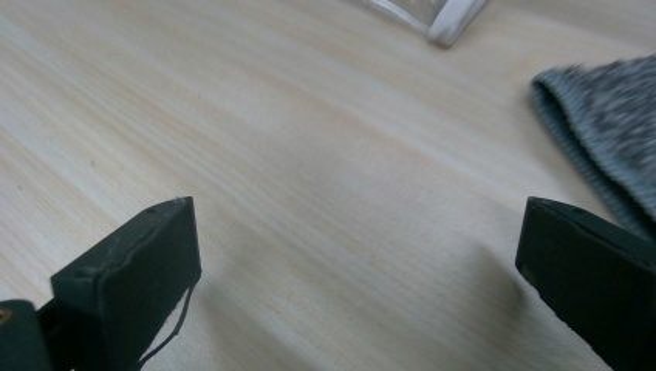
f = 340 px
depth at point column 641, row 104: 0.11 m
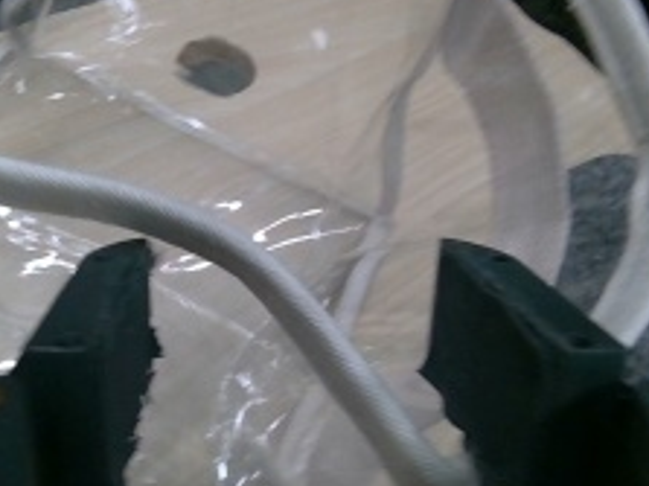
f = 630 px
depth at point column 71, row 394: 0.07 m
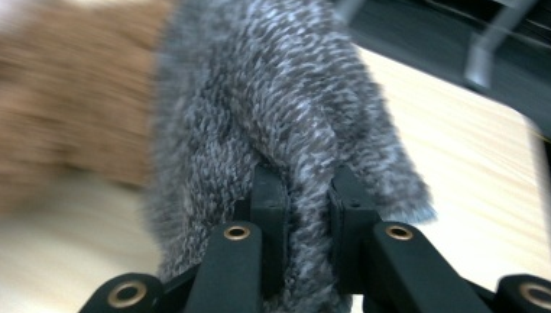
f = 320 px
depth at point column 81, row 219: 0.22 m
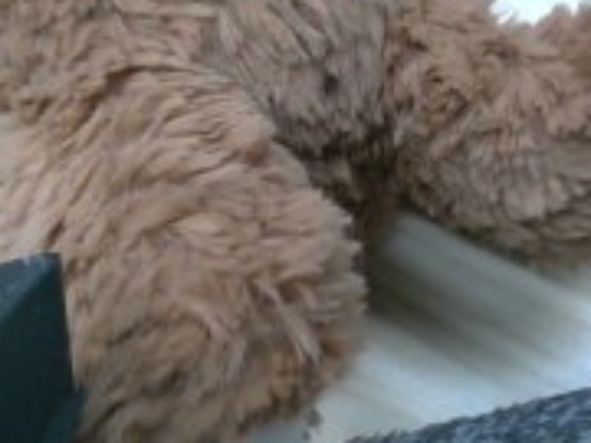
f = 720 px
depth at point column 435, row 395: 0.21 m
